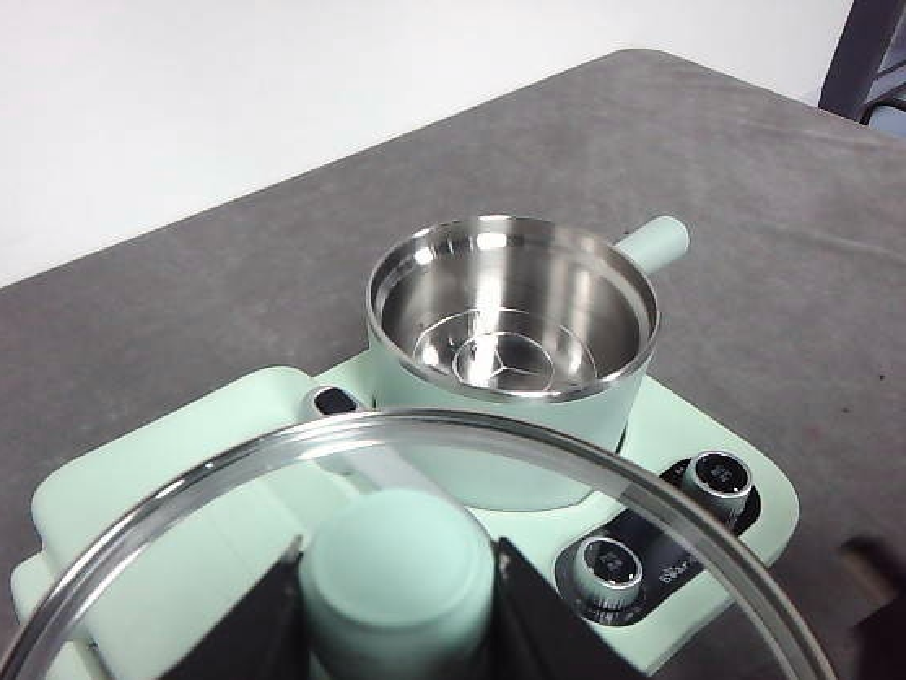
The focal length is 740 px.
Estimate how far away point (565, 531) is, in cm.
39.1
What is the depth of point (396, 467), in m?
0.37
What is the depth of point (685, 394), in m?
0.54
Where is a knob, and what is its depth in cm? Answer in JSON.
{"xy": [607, 568], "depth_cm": 35.4}
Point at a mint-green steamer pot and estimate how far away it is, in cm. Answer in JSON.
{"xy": [521, 318], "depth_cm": 46.2}
